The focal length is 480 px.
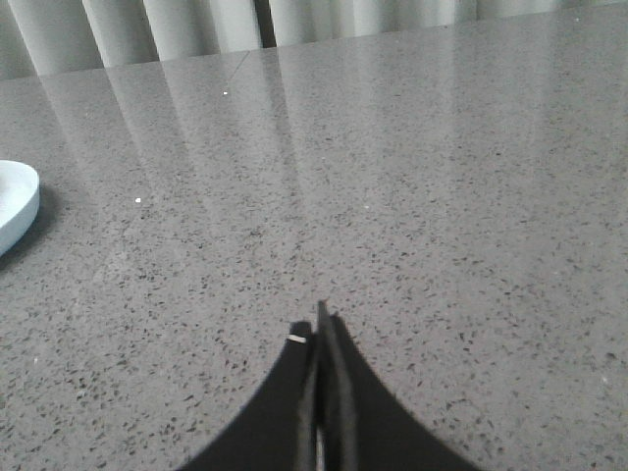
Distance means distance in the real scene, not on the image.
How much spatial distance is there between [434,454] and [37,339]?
215 mm

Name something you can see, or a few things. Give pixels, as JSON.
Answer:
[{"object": "plate", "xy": [17, 205]}]

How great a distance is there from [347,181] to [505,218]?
102 mm

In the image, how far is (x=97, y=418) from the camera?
0.182 m

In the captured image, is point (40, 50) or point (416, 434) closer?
point (416, 434)

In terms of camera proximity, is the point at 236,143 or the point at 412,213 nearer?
the point at 412,213

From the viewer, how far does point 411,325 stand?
20.0 centimetres

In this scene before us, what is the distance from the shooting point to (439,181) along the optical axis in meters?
0.300

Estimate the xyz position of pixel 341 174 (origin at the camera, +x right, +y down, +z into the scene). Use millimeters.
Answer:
(21, -34, 326)

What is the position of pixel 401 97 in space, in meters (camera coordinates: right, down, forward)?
(0.083, -0.115, 0.441)

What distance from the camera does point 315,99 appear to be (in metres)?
0.472

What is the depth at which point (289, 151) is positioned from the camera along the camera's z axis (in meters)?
0.370

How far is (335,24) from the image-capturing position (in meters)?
0.698

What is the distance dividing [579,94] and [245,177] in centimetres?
27.3

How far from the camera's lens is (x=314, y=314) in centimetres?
21.3

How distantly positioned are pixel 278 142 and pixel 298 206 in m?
0.109

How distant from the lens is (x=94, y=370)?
0.202 meters

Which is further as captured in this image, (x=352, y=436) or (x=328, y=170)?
(x=328, y=170)
